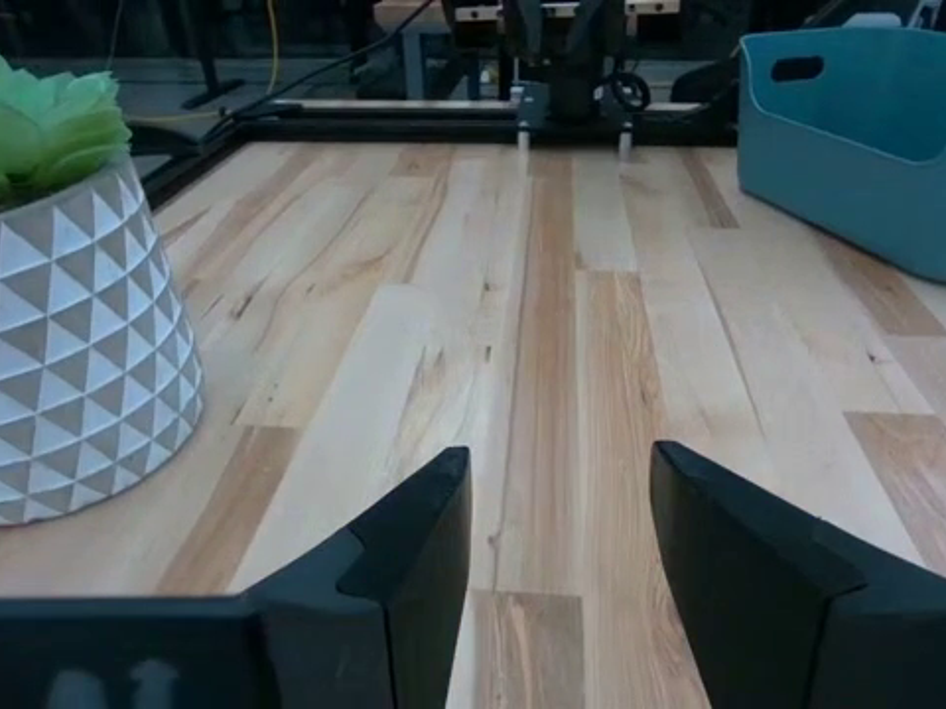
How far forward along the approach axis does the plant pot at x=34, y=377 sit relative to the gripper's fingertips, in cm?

Around 12.0 cm forward.

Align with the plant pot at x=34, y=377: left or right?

Left!

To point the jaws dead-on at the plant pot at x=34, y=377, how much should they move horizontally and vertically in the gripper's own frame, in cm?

Shift 18.3 cm left and 3.0 cm down.

